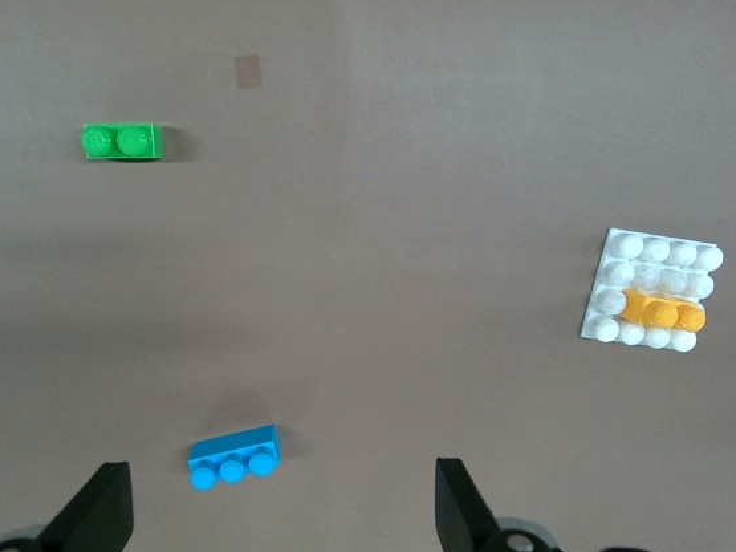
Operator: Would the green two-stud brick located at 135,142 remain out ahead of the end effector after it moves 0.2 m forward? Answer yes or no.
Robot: yes
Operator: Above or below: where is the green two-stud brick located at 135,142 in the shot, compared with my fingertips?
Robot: above
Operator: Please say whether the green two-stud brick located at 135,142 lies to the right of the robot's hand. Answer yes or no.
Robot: no
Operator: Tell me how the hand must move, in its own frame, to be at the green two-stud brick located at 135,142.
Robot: 0.153 m left, then 0.154 m up, then 0.307 m forward
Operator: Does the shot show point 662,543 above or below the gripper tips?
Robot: below
